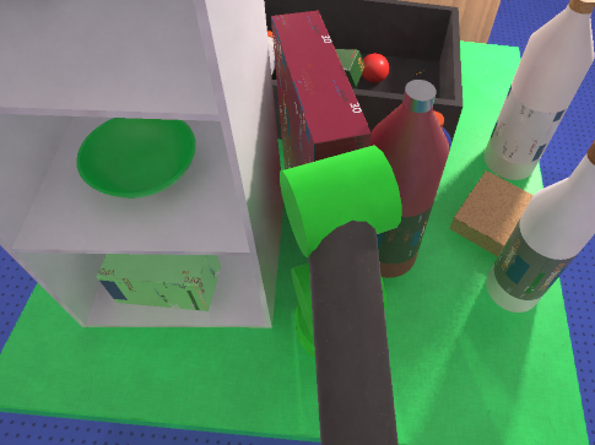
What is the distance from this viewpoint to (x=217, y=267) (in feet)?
2.291

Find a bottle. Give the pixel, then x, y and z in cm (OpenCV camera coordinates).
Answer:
[542, 88], at (33.0, -17.9, 62.3)

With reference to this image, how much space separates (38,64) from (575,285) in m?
1.395

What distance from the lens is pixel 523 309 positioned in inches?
25.70

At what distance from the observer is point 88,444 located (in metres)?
1.207

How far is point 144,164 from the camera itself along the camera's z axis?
566 mm

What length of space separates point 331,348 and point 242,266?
33.4 centimetres

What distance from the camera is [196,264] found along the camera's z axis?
0.633 metres

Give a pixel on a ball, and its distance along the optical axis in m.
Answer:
[376, 68], 0.871 m

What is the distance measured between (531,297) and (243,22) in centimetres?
48.6

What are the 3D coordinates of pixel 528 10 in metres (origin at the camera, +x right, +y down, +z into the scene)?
(1.026, -0.945, 2.047)

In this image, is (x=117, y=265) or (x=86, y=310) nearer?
(x=117, y=265)

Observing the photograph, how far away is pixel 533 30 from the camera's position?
197.0 cm

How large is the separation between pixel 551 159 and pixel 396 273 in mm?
1180

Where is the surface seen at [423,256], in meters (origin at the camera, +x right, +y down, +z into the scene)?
(0.185, 0.050, 0.714)

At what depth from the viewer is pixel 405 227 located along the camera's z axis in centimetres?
58.7

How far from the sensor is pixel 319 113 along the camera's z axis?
1.552 ft
